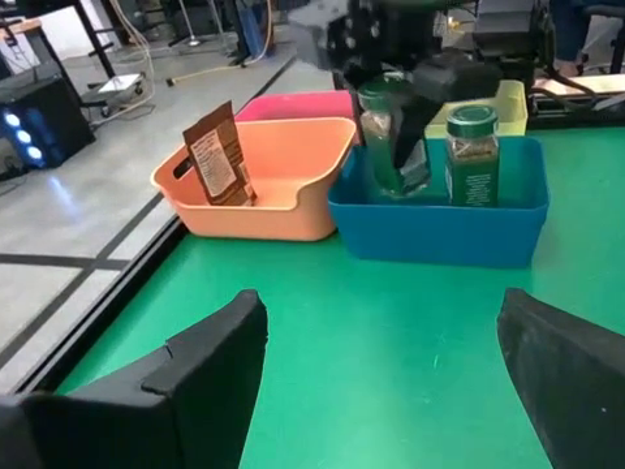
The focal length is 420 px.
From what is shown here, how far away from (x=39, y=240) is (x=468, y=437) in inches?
108.84

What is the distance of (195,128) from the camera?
43.7 cm

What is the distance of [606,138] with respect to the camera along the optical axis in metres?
0.510

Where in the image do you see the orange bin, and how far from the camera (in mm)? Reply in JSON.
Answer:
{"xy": [274, 183], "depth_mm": 560}

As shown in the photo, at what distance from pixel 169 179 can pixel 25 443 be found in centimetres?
47.6

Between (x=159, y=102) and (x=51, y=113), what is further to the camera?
(x=159, y=102)

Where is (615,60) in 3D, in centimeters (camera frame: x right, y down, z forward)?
(163.2, -93.9, 214.9)

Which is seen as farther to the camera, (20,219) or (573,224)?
(20,219)

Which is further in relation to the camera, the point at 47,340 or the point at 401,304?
the point at 47,340

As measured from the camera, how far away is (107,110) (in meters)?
4.070

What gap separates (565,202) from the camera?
16.80 inches

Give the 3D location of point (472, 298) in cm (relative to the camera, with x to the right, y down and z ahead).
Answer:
(13.7, 5.5, 35.2)

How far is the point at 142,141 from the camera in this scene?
3.419 m

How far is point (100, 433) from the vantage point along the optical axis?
0.045m

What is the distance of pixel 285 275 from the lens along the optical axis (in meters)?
0.425

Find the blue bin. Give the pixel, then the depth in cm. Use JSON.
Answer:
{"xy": [435, 214], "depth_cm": 35.1}

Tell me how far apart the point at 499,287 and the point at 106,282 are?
2.025 meters

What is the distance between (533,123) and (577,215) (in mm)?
204

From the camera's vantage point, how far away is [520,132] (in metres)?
0.448

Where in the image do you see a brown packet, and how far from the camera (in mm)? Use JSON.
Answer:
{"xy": [215, 155], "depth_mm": 463}
